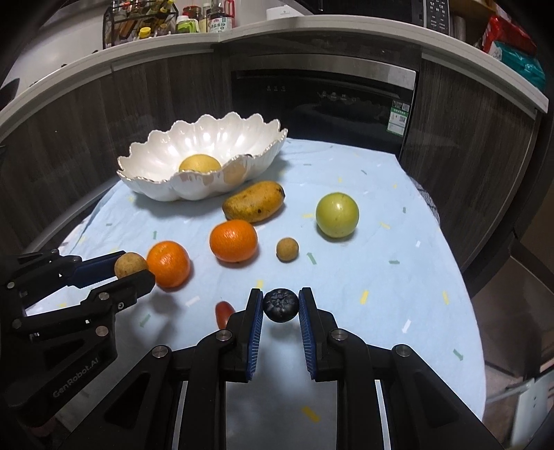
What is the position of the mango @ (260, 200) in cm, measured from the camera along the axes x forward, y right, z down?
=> (23.5, -2.1, -4.3)
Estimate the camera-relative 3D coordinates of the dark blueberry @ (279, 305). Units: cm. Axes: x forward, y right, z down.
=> (11.4, 0.0, 3.6)
